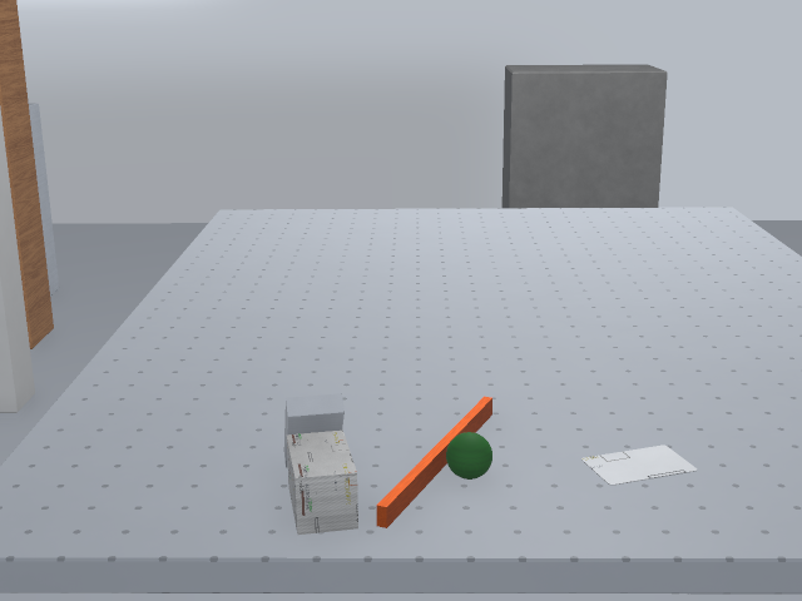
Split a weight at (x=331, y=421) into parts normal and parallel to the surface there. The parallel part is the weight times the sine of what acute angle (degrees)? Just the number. 53
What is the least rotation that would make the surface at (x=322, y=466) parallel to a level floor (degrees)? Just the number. 0
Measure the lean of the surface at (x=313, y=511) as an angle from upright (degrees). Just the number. 0
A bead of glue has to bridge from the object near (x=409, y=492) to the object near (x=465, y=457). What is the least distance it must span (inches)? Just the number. 0.3
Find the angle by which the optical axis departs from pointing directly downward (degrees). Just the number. 73
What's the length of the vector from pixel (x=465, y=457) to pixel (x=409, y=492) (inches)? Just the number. 2.3
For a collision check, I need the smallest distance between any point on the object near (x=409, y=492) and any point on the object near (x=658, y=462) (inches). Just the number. 4.2
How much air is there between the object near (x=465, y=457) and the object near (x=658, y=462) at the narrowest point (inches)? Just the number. 3.5
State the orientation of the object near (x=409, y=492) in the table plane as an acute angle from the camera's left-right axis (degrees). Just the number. 65
